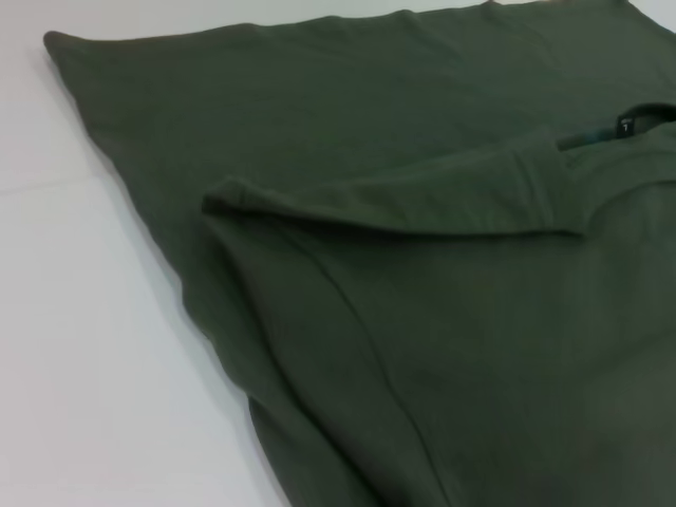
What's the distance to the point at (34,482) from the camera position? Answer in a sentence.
The camera is 21.9 centimeters from the point at (34,482).
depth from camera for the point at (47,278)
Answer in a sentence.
I'd estimate 28.0 centimeters.
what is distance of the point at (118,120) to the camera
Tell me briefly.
Looks like 36.3 centimeters.
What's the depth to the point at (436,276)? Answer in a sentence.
The point at (436,276) sits about 30.8 centimeters away.
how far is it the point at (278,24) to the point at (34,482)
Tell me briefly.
About 36.4 centimeters.
